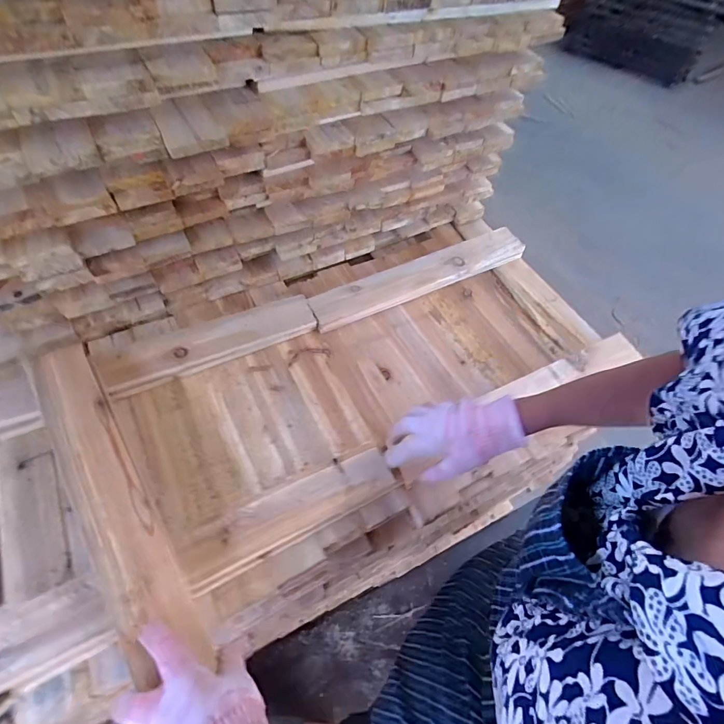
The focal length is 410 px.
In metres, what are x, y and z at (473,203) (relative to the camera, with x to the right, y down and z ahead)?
(0.247, -0.353, 0.915)

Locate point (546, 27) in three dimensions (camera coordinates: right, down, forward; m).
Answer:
(0.294, -0.534, 0.658)

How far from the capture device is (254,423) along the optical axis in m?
0.652

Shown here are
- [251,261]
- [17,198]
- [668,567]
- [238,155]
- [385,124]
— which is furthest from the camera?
[251,261]

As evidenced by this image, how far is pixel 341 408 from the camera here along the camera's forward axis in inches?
26.85

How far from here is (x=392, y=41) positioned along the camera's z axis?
568mm

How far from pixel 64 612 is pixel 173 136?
1.884ft

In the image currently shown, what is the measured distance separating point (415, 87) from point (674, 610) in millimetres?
693

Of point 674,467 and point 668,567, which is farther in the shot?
point 674,467

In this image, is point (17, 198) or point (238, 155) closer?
point (17, 198)

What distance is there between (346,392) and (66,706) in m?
0.504

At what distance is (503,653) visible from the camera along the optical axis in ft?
0.983

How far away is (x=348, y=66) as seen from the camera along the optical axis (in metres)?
0.595

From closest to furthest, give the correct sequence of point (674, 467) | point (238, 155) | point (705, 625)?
point (705, 625) → point (674, 467) → point (238, 155)

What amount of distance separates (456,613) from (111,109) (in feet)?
2.603

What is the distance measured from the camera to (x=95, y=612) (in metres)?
0.467

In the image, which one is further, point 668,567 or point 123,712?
point 123,712

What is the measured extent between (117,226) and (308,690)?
112.7 cm

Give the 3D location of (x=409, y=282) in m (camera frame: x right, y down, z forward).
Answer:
(0.093, -0.156, 0.805)

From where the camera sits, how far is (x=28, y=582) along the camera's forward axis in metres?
0.510

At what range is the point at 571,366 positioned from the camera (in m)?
0.726

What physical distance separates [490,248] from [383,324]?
12.47 inches

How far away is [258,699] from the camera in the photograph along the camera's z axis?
0.381 meters
